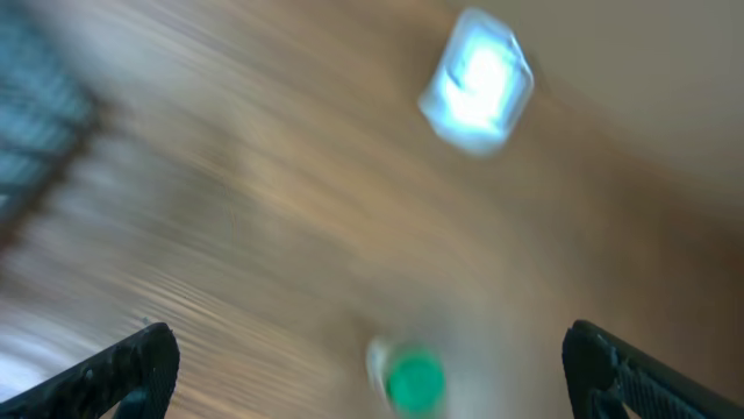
sideways + vertical offset from gripper axis to the green round cap
A. right by 4.4 centimeters / down by 27.2 centimeters B. right by 4.4 centimeters / up by 27.2 centimeters C. left by 4.4 centimeters / down by 27.2 centimeters D. left by 4.4 centimeters / up by 27.2 centimeters
A
find the forward offset of the green round cap from the fingertips along the gripper's pointing direction
A. 20.9 centimeters B. 116.5 centimeters C. 37.0 centimeters D. 65.7 centimeters
A
